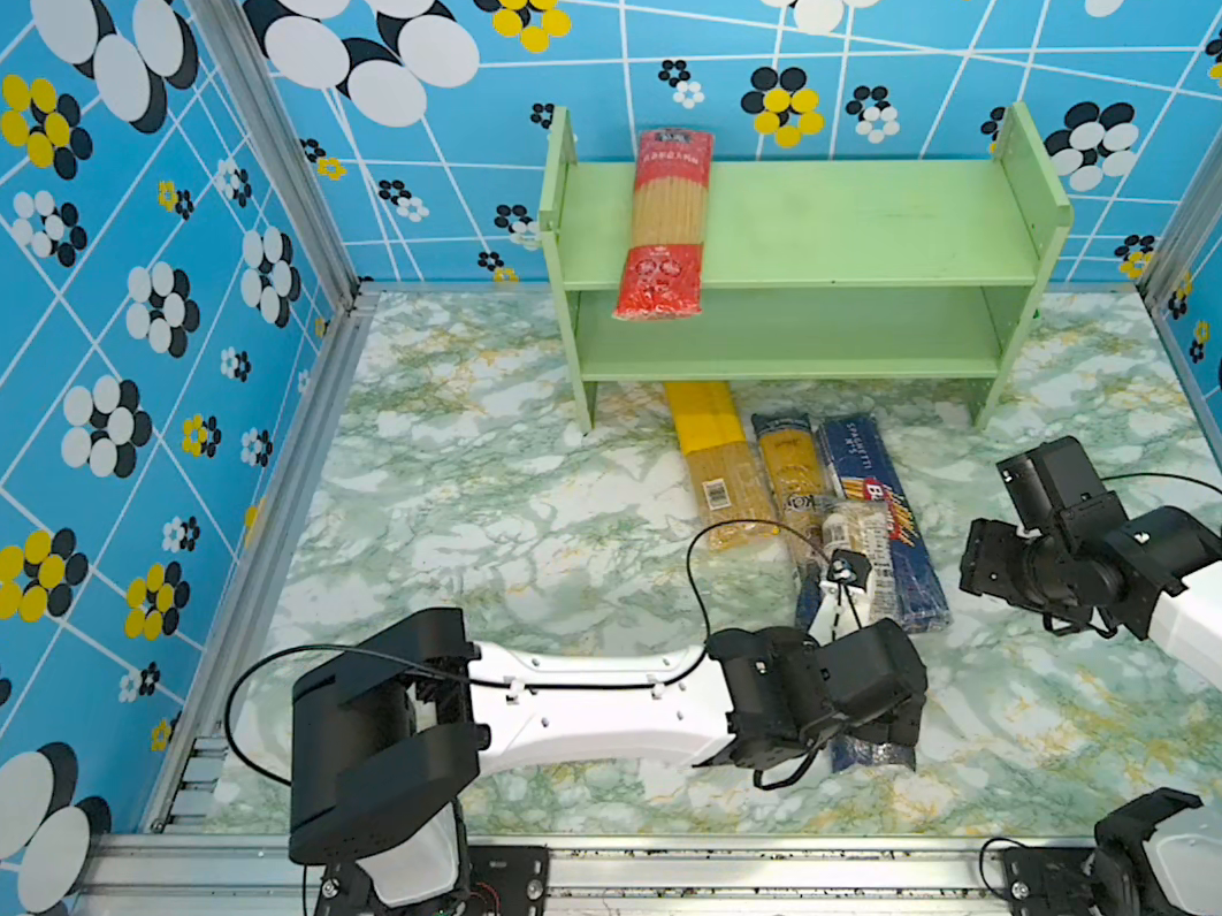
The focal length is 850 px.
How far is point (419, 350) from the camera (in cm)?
115.6
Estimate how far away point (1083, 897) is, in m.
0.741
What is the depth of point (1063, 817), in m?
0.793
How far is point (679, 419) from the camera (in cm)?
105.4
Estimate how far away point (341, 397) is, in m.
1.119
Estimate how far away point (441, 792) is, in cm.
41.5
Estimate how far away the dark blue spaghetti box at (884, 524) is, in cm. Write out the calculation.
Opposite edges: (831, 415), (938, 632)
Actual span ≈ 28.0 cm
Apparent span = sqrt((938 - 831)^2 + (632 - 415)^2) = 242 px
Depth = focal length * actual span / apparent span = 850 * 28.0 / 242 = 98.3 cm
